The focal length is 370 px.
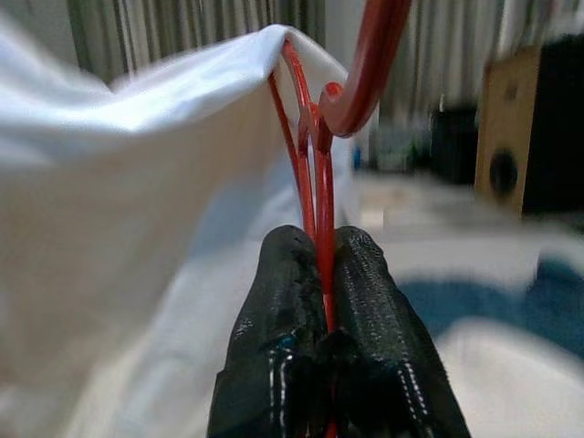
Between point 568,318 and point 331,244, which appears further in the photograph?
point 568,318

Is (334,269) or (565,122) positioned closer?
(334,269)

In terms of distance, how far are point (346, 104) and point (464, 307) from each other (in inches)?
16.66

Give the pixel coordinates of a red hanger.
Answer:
(312, 138)

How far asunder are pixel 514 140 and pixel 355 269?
859mm

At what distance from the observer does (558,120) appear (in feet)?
2.38

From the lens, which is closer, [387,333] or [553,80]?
[387,333]

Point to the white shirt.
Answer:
(138, 220)

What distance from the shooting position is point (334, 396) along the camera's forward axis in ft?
0.20

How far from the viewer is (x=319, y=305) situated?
66 millimetres

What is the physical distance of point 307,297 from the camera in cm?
6.6

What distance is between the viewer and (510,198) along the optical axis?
792 millimetres

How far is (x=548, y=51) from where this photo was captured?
0.71 m

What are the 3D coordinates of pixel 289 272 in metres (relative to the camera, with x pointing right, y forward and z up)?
(0.000, 0.071, -0.011)

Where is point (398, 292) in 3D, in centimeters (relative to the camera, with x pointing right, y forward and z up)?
(2.0, 6.9, -1.4)

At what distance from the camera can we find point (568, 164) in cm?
73.8

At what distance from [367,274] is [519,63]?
0.89m

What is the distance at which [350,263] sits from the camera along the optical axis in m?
0.07
